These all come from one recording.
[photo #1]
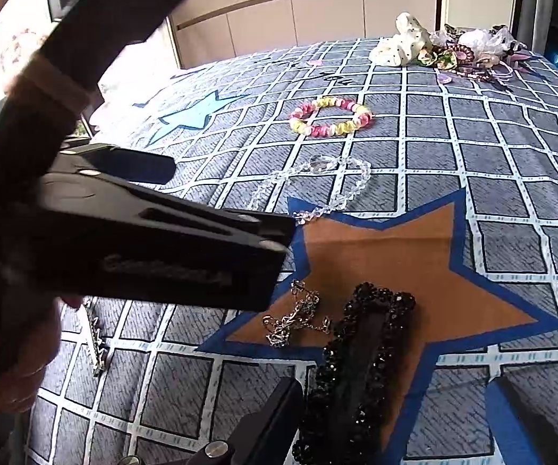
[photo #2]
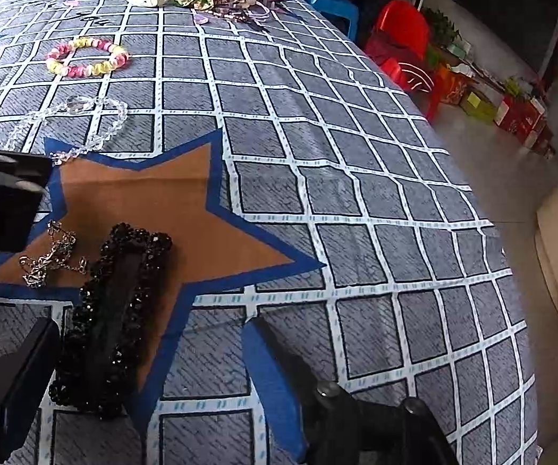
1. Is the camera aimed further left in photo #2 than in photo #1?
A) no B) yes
A
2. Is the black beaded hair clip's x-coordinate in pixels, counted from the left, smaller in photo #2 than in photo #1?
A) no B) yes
B
